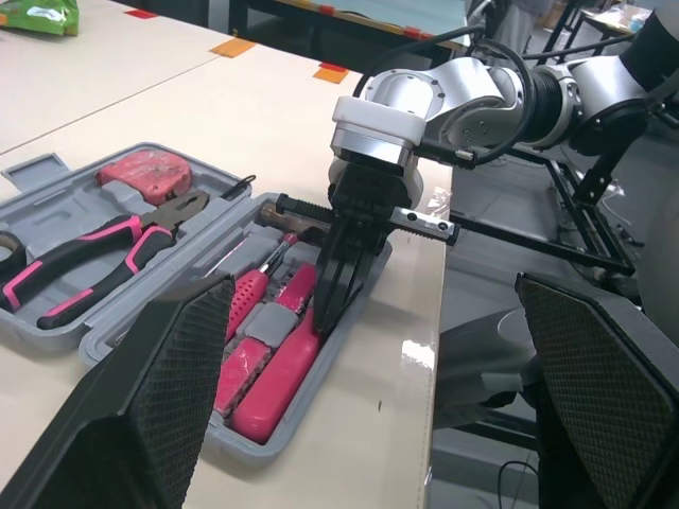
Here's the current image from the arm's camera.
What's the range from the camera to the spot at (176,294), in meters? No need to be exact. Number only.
0.08
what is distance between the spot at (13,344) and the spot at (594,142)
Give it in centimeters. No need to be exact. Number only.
43
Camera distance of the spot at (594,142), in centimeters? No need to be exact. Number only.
34
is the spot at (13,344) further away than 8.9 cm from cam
yes
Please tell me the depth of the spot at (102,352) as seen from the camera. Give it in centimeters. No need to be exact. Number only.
21
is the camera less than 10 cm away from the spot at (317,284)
no
